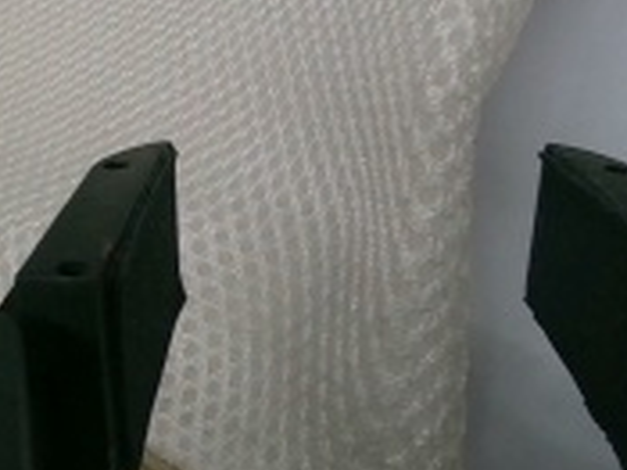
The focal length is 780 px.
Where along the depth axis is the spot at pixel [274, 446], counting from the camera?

~10.7 cm.

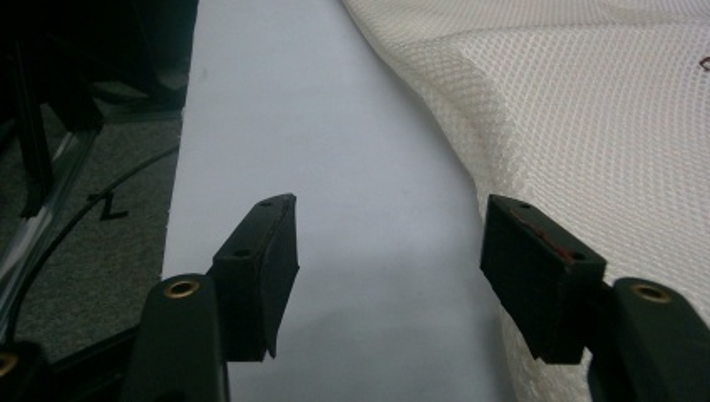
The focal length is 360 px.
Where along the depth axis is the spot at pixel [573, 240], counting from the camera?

~7.6 cm.

